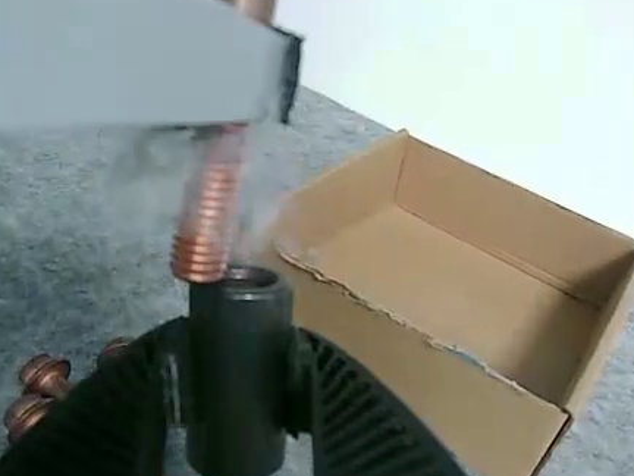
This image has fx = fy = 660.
less depth (the cardboard box @ (448, 288) vs point (91, 41)): Point (91, 41).
more remote of point (570, 246) and the dark sleeve @ (235, 376): Point (570, 246).
depth to point (229, 351): 11 cm.
